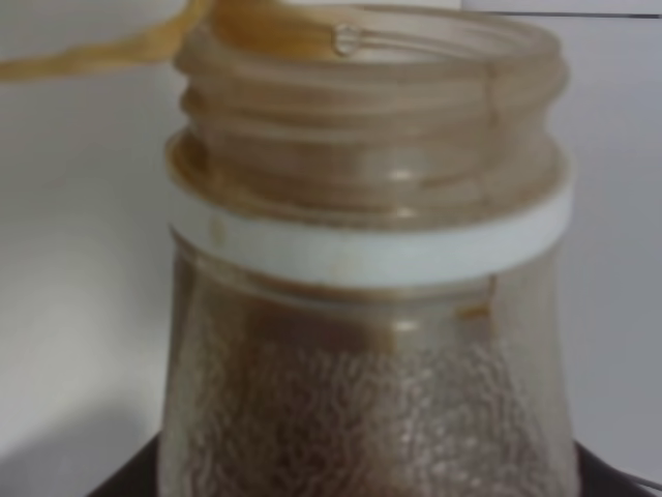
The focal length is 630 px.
[request] Depth estimate for the surface at (60, 70), please. [millimetres] Format: JSON
[reply] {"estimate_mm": 192}
[request] distance camera the surface at (583, 241)
[millimetres] Format: JSON
[reply] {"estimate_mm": 394}
[request] Checking: how far is the surface at (158, 181) from the surface at (114, 403), in millimetres? Format: JSON
[reply] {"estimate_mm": 85}
[request] What distance separates the surface at (87, 387) from the camera, in millimetres? Format: JSON
[reply] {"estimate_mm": 226}
